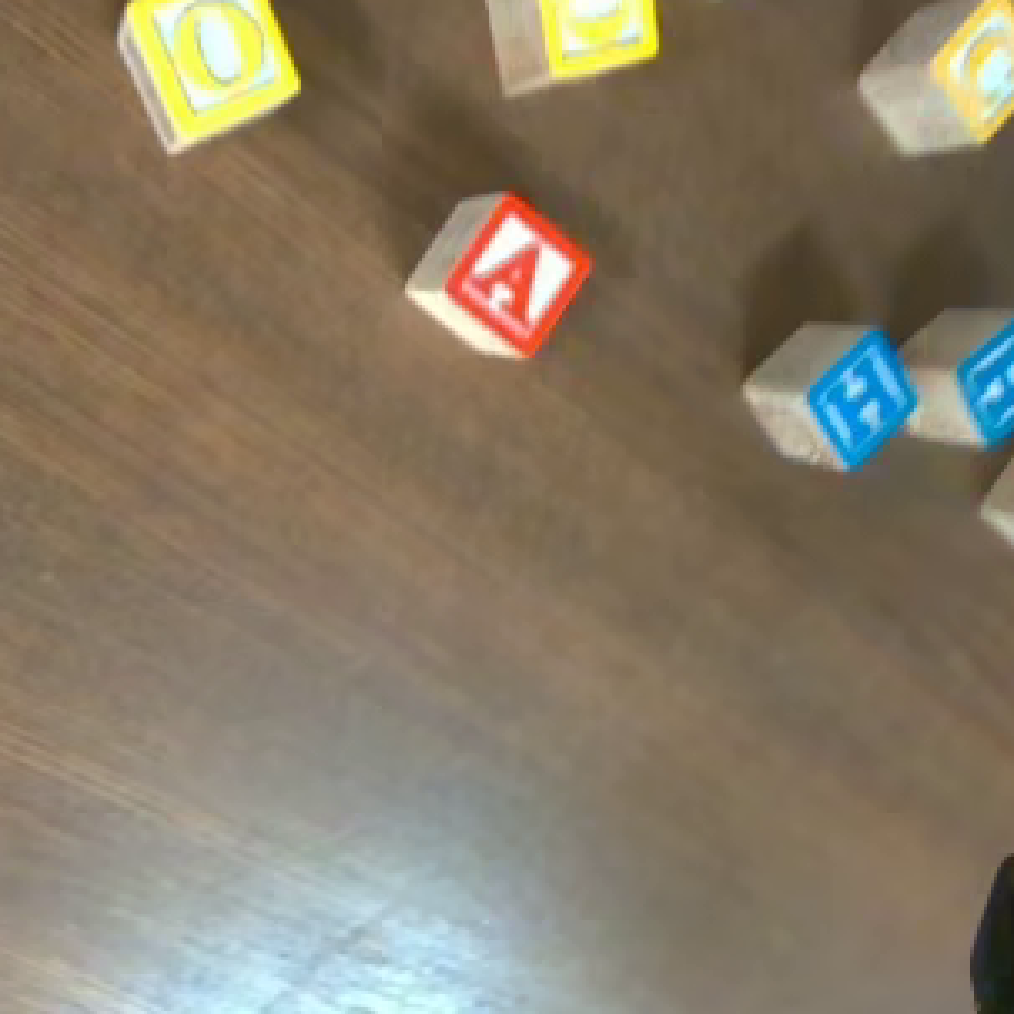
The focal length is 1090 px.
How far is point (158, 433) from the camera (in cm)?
28.5
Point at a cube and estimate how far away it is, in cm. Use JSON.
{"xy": [978, 356], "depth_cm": 31.8}
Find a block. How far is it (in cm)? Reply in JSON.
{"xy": [952, 78], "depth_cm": 29.5}
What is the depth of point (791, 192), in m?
0.322
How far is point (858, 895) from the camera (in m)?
0.397
